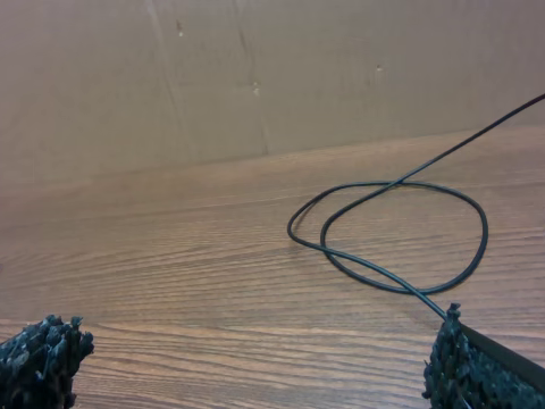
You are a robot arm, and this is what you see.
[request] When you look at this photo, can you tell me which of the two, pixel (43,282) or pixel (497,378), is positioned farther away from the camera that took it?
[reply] Pixel (43,282)
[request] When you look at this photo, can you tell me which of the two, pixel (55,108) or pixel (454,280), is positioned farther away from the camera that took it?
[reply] Pixel (55,108)
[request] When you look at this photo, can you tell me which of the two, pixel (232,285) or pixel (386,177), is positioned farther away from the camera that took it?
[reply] Pixel (386,177)
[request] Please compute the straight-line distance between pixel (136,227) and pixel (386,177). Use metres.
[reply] 0.358 metres
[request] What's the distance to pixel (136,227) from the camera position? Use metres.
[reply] 0.527 metres
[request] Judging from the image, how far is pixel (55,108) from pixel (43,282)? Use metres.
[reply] 0.387 metres
